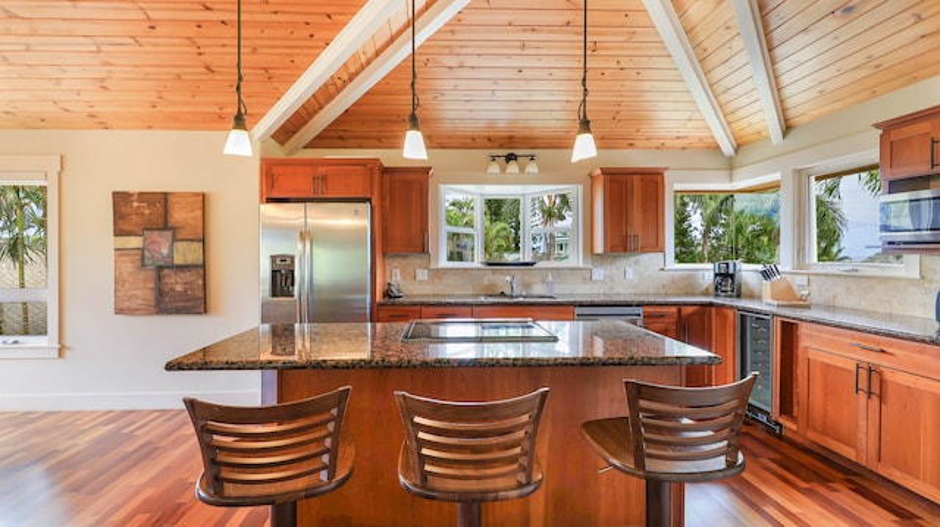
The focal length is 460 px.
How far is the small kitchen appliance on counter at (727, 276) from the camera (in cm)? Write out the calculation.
Edge pixels: (727, 260), (727, 297)
Real size ≈ 34.2 cm
Size in pixels = 297 − 260 = 37 px
Distance from the camera = focal length × real size / size in pixels = 460 × 34.2 / 37 = 425.2 cm
